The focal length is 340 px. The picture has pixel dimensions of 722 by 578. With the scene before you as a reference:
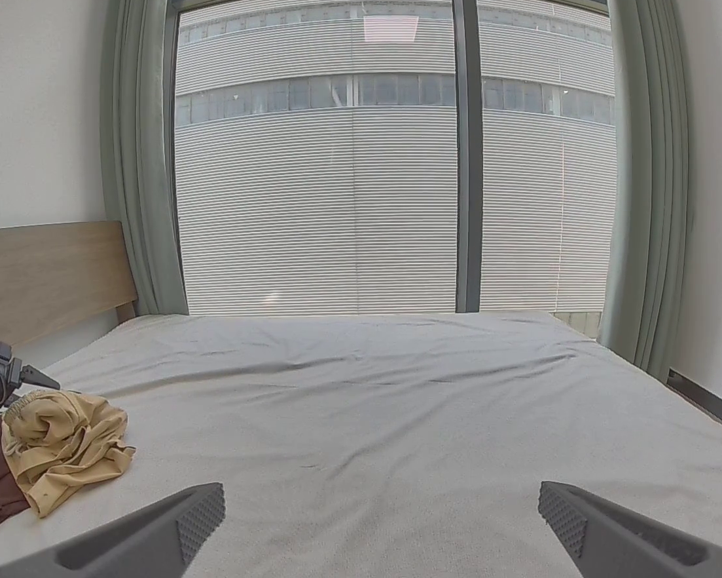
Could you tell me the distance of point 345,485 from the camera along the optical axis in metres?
0.47

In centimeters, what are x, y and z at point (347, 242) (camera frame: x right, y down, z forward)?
(-6.1, -21.5, 156.8)

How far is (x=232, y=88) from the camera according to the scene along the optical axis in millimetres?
1472

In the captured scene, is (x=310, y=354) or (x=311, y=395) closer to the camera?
(x=311, y=395)

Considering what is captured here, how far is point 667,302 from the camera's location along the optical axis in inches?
49.40

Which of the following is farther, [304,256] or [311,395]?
[304,256]

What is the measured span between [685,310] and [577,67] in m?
1.28

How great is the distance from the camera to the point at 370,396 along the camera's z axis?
29.92 inches

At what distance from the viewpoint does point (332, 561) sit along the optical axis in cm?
33.9

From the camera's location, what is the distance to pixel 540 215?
1412 millimetres

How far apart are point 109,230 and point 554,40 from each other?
2245mm

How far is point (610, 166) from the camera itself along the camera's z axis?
1.34 m

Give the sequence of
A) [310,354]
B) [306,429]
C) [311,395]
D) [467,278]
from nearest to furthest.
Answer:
1. [306,429]
2. [311,395]
3. [310,354]
4. [467,278]

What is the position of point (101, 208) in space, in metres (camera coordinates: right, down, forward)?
(-1.247, -0.405, 1.403)

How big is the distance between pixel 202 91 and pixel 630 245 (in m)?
2.13

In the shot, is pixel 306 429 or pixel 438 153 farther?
pixel 438 153

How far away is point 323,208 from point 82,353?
1150mm

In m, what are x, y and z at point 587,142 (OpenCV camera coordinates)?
(1.042, -0.703, 1.338)

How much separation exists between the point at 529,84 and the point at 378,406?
1524 mm

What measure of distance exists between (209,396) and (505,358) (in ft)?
2.65

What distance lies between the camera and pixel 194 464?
522 millimetres

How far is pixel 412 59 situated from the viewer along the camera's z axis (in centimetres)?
142.3

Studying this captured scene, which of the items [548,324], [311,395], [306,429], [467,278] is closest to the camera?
[306,429]
